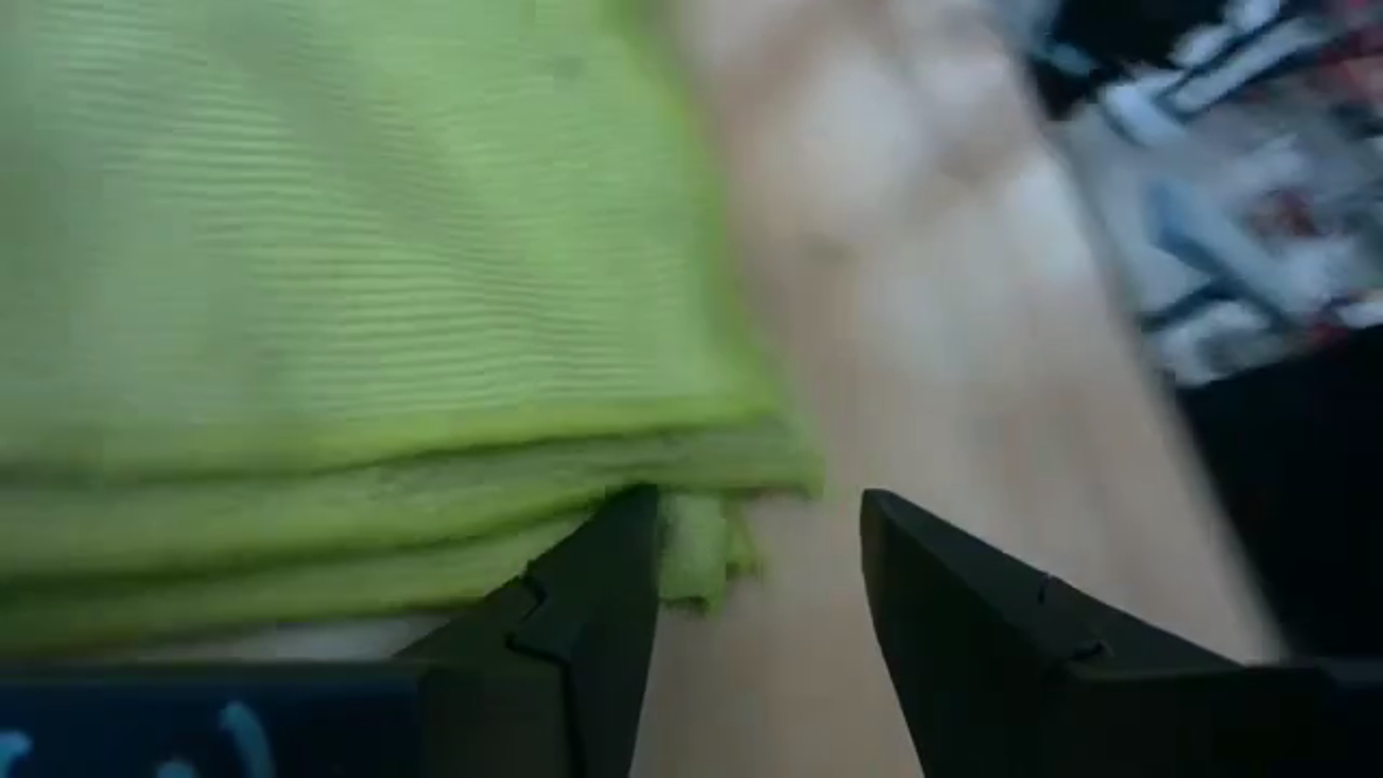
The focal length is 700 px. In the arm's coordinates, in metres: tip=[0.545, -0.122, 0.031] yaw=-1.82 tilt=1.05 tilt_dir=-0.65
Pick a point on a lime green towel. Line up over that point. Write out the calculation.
Lime green towel: at (377, 327)
Spot straight below the gripper: (734, 532)
Error right in the image: about -0.060 m
Error up in the image: about 0.012 m
Image right, in the arm's axes = (cos(yaw), sin(yaw)) = (cos(-1.82), sin(-1.82)) = (-0.247, -0.969)
Image up, in the arm's axes = (-sin(yaw), cos(yaw)) = (0.969, -0.247)
Move = error right * image right + error up * image up = -0.060 * (-0.247, -0.969) + 0.012 * (0.969, -0.247) = (0.026, 0.055) m
Goal = tip + move = (0.545, -0.122) + (0.026, 0.055) = (0.571, -0.067) m
Distance to move = sqrt(0.026^2 + 0.055^2) = 0.061 m
Lined up already (within 0.02 m)? 0.061 >= 0.02, so no
